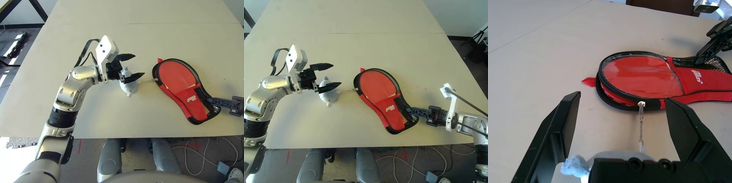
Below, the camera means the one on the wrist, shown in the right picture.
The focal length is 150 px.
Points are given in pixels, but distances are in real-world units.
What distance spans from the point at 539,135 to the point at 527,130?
165mm

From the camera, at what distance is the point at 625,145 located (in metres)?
0.21

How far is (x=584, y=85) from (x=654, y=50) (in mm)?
208

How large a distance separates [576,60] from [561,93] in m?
0.11

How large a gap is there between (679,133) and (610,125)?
141 millimetres

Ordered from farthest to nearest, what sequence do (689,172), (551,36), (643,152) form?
(551,36), (643,152), (689,172)

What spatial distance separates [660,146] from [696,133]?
13.6 cm

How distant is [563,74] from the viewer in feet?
1.02

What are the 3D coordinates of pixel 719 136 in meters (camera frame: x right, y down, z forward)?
(0.154, 0.063, 0.212)

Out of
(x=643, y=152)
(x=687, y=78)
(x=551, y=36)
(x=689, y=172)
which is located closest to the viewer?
(x=689, y=172)

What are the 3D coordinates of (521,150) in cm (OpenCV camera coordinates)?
(-11.5, 7.5, 19.4)

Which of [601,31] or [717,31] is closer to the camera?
[717,31]

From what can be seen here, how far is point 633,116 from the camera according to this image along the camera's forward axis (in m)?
0.24

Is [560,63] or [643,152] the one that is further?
[560,63]

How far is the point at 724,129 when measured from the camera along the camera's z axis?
0.723 feet

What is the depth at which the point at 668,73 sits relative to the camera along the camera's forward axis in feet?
0.97

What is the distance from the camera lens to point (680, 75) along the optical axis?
0.932 ft

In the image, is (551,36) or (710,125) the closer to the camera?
(710,125)

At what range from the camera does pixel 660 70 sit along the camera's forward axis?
300mm

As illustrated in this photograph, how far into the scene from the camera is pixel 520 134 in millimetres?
211

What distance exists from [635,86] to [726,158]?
208 mm

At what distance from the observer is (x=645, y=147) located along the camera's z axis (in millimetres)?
206

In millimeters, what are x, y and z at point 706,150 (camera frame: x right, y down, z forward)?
(50, 30, 78)
